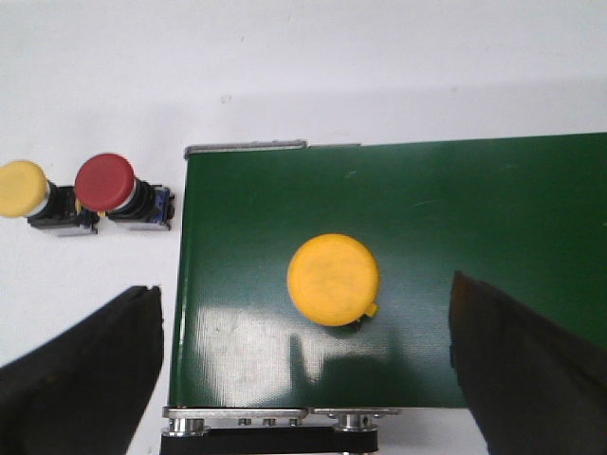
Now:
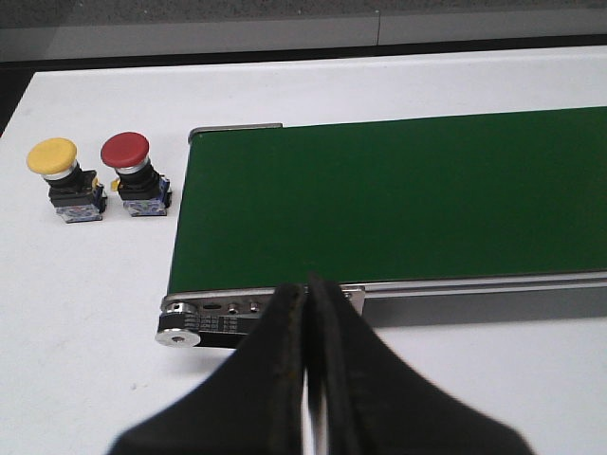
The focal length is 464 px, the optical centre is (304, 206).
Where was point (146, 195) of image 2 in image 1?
[142, 220]
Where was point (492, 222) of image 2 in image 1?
[581, 325]
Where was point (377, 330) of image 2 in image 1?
hidden
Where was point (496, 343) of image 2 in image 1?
hidden
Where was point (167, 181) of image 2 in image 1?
[166, 190]
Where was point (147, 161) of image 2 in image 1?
[135, 191]
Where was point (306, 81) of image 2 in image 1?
[341, 16]
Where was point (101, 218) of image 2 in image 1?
[95, 232]
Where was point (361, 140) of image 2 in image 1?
[412, 174]
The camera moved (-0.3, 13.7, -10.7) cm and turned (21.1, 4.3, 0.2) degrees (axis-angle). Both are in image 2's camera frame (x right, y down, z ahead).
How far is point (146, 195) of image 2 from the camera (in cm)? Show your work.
Match in image 1: (142, 220)
Lens distortion: small
Corrected for the turn = (142, 220) rotated by (-21.1, -4.3, -0.2) degrees = (86, 406)
Shift in y = 406 - 195 = 211 px
Pixels from centre = 406 - 206 = 200 px
Depth = (focal length * move down - pixels from centre * move ahead) / shift = (464 * 13.7 - 200 * (-10.7)) / 211 = (6356.8 - (-2140)) / 211 = 8496.8 / 211 = 40.3 cm
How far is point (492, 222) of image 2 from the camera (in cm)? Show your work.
Match in image 1: (581, 325)
Lens distortion: small
Corrected for the turn = (581, 325) rotated by (-21.1, -4.3, -0.2) degrees = (581, 524)
Shift in y = 524 - 222 = 302 px
Pixels from centre = 524 - 206 = 318 px
Depth = (focal length * move down - pixels from centre * move ahead) / shift = (464 * 13.7 - 318 * (-10.7)) / 302 = (6356.8 - (-3402.6)) / 302 = 9759.4 / 302 = 32.3 cm
